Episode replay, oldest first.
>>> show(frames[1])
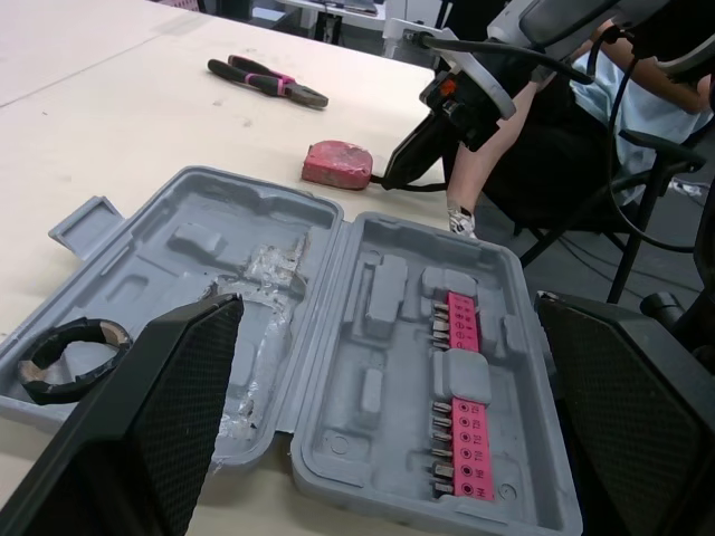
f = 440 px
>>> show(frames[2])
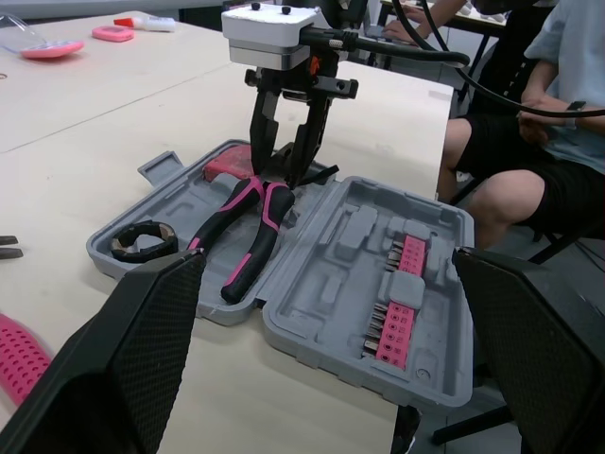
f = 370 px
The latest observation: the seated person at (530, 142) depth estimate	92.0cm
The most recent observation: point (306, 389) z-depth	20.2cm
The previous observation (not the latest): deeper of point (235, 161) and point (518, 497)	point (235, 161)
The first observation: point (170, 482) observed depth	6.6cm
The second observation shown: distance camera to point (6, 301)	22.1cm
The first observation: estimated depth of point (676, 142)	95.0cm
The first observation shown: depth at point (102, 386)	6.2cm
